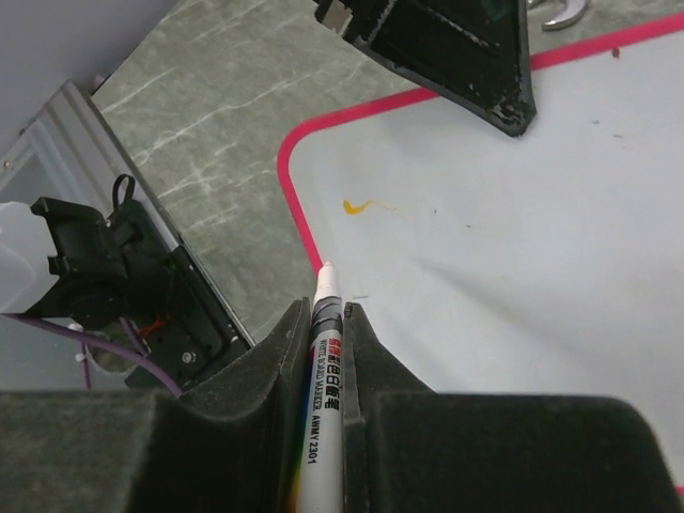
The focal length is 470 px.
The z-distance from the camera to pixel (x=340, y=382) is 105 millimeters.
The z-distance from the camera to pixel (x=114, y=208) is 484 millimeters.
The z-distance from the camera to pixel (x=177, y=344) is 438 millimeters.
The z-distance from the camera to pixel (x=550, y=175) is 207 millimeters.
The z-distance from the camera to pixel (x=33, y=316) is 332 millimeters.
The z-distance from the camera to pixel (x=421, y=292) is 252 millimeters.
